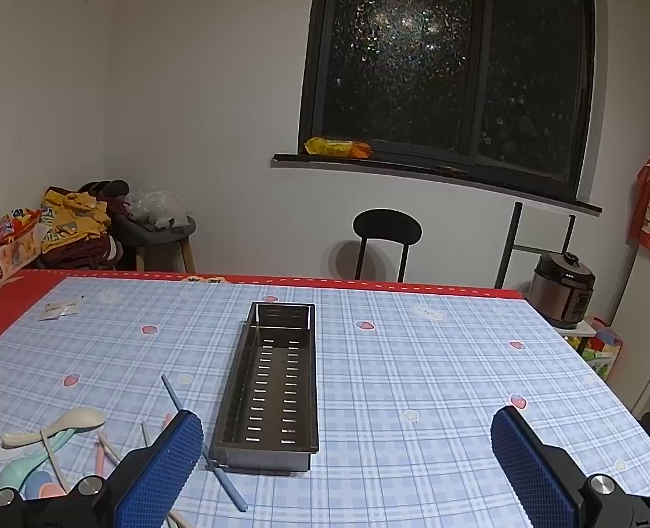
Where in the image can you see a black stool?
[387, 225]

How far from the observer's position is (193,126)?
128.3cm

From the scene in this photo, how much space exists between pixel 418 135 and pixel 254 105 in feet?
2.26

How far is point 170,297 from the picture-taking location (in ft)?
2.04

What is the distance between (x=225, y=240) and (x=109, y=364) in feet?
3.44

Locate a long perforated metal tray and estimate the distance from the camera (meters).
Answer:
(271, 387), 0.422 meters

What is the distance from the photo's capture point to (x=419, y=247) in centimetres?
149.1

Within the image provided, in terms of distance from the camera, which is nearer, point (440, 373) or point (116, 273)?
point (440, 373)

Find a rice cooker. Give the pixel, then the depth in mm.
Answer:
[564, 290], 1163 mm

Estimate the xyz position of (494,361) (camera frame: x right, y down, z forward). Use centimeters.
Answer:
(26.4, 14.6, 49.6)

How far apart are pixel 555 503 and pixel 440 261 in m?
1.53

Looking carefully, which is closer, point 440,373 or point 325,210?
point 440,373

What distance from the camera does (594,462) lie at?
11.44 inches

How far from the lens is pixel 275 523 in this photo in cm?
24.6

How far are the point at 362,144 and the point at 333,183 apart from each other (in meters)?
0.19

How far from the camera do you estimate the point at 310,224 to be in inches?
56.80

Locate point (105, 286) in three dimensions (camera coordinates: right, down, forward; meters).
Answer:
(-0.458, 0.034, 0.645)

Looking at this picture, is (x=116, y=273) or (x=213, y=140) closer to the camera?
(x=116, y=273)

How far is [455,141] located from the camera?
145.6cm

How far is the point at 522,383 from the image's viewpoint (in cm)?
44.2
